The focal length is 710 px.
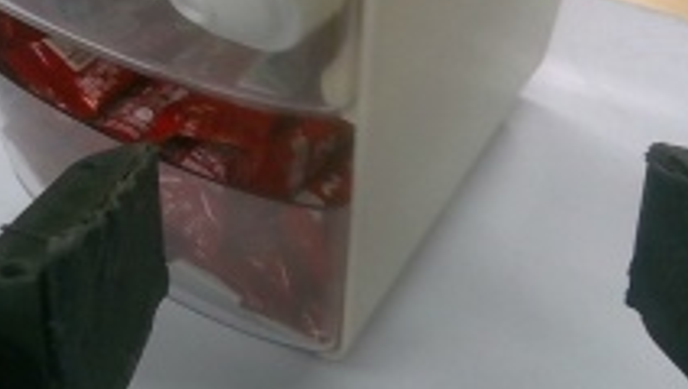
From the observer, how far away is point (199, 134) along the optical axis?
0.164 m

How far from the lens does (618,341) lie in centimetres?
22.0

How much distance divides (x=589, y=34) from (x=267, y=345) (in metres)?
0.218

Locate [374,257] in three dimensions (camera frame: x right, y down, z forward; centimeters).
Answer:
(0.7, 1.5, 17.5)

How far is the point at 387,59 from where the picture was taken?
0.125 m

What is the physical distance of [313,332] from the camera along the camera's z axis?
18.5cm

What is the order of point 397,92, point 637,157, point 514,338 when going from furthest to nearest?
point 637,157 > point 514,338 > point 397,92

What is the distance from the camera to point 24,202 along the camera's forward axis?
0.805ft

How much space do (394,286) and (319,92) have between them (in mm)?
119

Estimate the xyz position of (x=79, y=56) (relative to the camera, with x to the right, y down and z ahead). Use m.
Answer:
(-0.072, -0.038, 0.188)

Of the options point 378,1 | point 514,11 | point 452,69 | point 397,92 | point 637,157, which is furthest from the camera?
point 637,157

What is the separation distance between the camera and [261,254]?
0.170 meters

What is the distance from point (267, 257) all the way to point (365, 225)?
0.091ft

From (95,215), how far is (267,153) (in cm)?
8.2

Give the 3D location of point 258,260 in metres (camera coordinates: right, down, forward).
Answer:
(-0.021, 0.016, 0.172)

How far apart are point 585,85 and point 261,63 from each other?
0.722 feet

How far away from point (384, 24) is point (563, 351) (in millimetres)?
140

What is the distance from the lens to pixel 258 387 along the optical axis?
8.07 inches

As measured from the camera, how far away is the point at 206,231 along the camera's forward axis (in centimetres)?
17.3

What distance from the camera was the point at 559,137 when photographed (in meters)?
0.281

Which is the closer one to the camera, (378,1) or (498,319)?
(378,1)

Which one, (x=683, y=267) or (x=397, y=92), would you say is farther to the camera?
(x=397, y=92)
